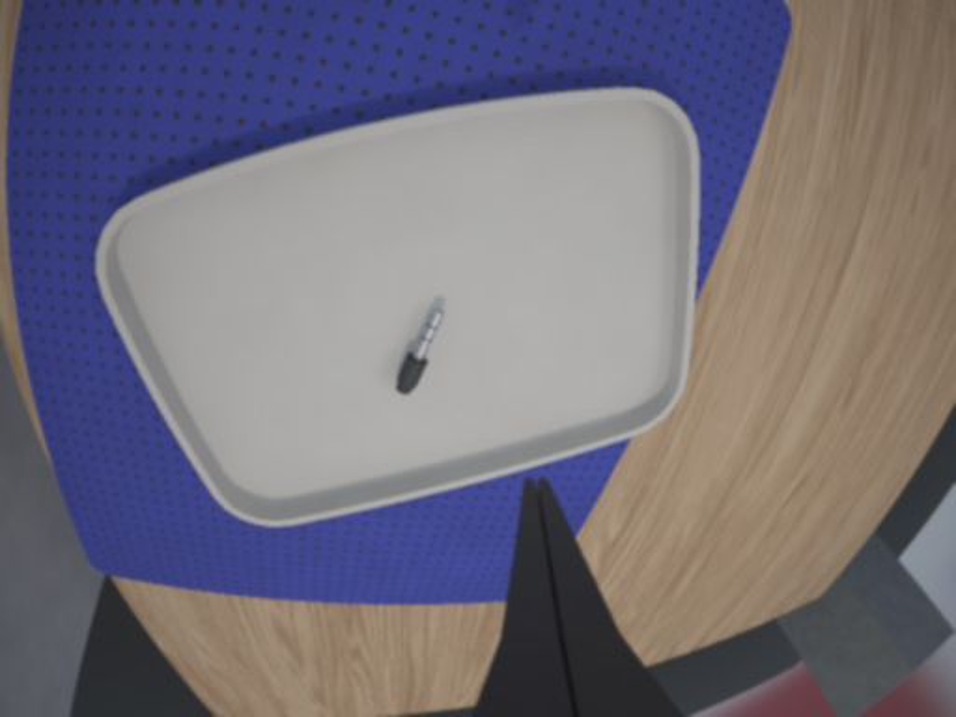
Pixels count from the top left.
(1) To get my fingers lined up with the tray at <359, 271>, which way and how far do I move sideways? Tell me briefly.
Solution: About 7.4 cm to the left, I think.
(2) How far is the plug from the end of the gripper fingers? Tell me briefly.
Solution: 16.6 cm from the fingertips.
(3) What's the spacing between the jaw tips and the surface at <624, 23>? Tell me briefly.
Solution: About 23.1 cm straight-line.
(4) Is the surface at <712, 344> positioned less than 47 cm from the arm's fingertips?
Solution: Yes
